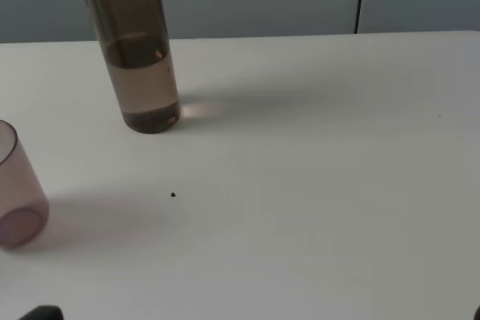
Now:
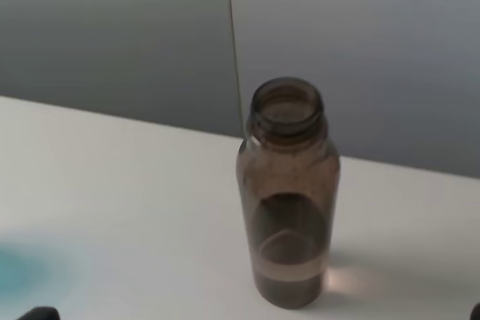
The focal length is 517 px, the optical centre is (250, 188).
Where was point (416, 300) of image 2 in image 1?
[252, 109]
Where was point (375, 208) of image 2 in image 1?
[215, 67]
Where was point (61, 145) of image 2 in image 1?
out of view
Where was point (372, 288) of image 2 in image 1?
[219, 110]
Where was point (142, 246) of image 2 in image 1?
[23, 120]
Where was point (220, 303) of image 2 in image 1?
[99, 139]
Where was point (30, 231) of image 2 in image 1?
out of view
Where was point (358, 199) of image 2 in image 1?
[201, 65]
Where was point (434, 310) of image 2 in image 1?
[266, 111]
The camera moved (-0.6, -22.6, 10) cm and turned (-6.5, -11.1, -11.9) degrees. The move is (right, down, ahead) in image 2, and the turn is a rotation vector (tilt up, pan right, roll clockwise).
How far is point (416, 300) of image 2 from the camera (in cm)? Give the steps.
In image 1: (252, 109)
Lens distortion: small
Corrected for the turn = (252, 109) rotated by (6.5, 11.1, 11.9) degrees = (378, 58)
Disparity in y = 58 - 300 = -242 px
Pixels from centre = 58 - 188 = -130 px
Depth = (focal length * move down - pixels from centre * move ahead) / disparity = (517 * (-22.6) - (-130) * 10) / (-242) = (-11684.2 - (-1300)) / (-242) = -10384.2 / (-242) = 42.9 cm
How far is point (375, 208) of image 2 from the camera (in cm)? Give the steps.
In image 1: (215, 67)
Lens distortion: small
Corrected for the turn = (215, 67) rotated by (6.5, 11.1, 11.9) degrees = (349, 8)
Disparity in y = 8 - 208 = -200 px
Pixels from centre = 8 - 188 = -180 px
Depth = (focal length * move down - pixels from centre * move ahead) / disparity = (517 * (-22.6) - (-180) * 10) / (-200) = (-11684.2 - (-1800)) / (-200) = -9884.2 / (-200) = 49.4 cm
